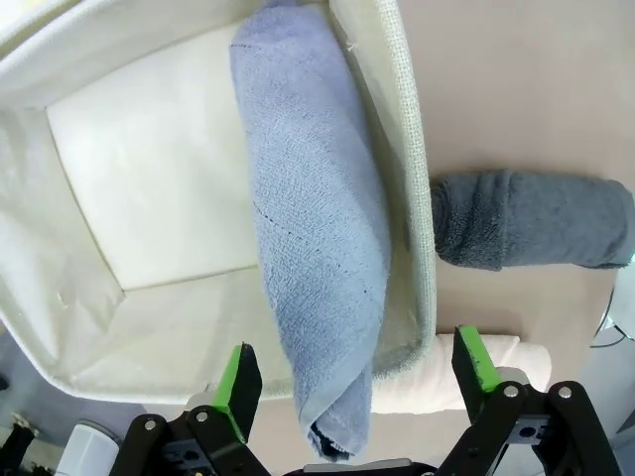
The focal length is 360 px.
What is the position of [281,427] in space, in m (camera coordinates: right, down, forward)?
(-0.050, 0.257, 0.453)

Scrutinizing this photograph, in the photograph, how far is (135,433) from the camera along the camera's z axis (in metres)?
0.087

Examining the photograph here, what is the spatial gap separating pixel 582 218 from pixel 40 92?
41.7 cm

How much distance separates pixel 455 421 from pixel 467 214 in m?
0.373

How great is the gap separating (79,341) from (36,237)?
0.306 feet

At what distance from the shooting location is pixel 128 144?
0.259 meters

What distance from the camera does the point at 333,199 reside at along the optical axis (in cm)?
15.0

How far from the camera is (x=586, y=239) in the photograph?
0.222 metres

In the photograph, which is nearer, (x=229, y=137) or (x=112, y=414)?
(x=229, y=137)

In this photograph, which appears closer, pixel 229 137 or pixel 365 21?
pixel 365 21

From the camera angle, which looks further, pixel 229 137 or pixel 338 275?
pixel 229 137

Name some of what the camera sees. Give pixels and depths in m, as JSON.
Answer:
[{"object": "lavender-blue towel", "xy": [308, 199], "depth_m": 0.150}]

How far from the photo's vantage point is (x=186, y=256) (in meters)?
0.308

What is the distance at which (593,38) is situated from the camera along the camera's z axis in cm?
20.6

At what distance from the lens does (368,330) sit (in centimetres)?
14.7

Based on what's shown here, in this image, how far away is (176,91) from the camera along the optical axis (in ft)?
0.791

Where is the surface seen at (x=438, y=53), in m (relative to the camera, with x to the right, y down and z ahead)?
(0.089, -0.139, 0.228)

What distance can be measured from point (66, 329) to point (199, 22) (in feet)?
0.848
